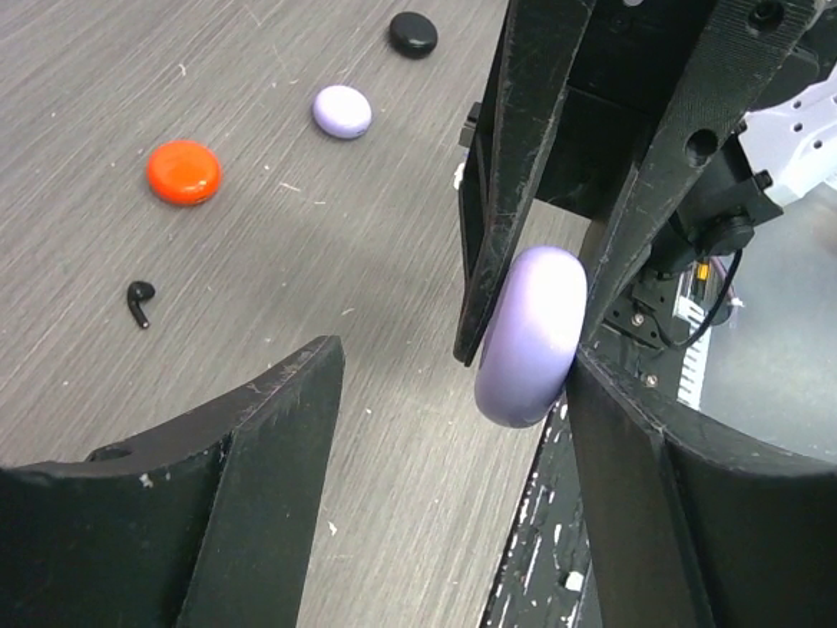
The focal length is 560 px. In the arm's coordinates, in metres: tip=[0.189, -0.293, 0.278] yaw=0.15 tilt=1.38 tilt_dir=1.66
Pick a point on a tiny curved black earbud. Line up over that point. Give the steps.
Tiny curved black earbud: pixel (141, 291)
Where the gripper would land: (332, 488)
Gap right in the picture ~ -0.140 m
Gap up in the picture ~ 0.114 m
Picture right, in the arm's axes = (cos(yaw), sin(yaw)) = (cos(0.15), sin(0.15)) = (0.989, 0.149)
Picture up, in the arm's axes = (-sin(yaw), cos(yaw)) = (-0.149, 0.989)
Move = gap right * picture right + gap up * picture up = -0.140 * (0.989, 0.149) + 0.114 * (-0.149, 0.989) = (-0.155, 0.092) m
Goal = tip + move = (0.189, -0.293) + (-0.155, 0.092) = (0.034, -0.201) m
Distance to move = sqrt((-0.155)**2 + 0.092**2) = 0.180 m
Lined up already (within 0.02 m)? 0.180 >= 0.02, so no
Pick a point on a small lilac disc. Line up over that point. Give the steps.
Small lilac disc: pixel (341, 111)
Where the gripper would land: (332, 488)
Gap right in the picture ~ -0.028 m
Gap up in the picture ~ 0.296 m
Picture right, in the arm's axes = (cos(yaw), sin(yaw)) = (cos(0.15), sin(0.15)) = (0.989, 0.149)
Picture up, in the arm's axes = (-sin(yaw), cos(yaw)) = (-0.149, 0.989)
Move = gap right * picture right + gap up * picture up = -0.028 * (0.989, 0.149) + 0.296 * (-0.149, 0.989) = (-0.072, 0.289) m
Goal = tip + move = (0.189, -0.293) + (-0.072, 0.289) = (0.117, -0.004) m
Distance to move = sqrt((-0.072)**2 + 0.289**2) = 0.298 m
Lined up already (within 0.02 m)? 0.298 >= 0.02, so no
